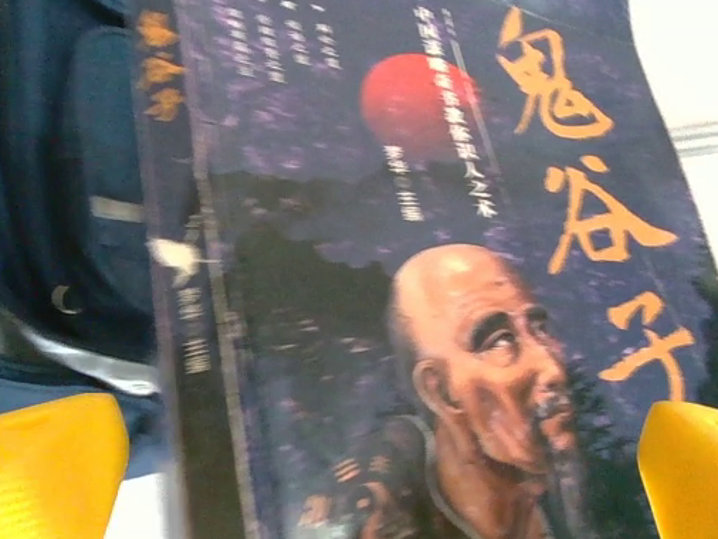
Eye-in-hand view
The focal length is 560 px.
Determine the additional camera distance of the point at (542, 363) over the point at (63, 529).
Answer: 54 millimeters
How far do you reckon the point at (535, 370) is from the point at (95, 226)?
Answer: 213 millimeters
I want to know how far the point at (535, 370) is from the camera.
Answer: 134 millimeters
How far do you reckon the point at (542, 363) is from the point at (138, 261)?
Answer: 206 millimeters
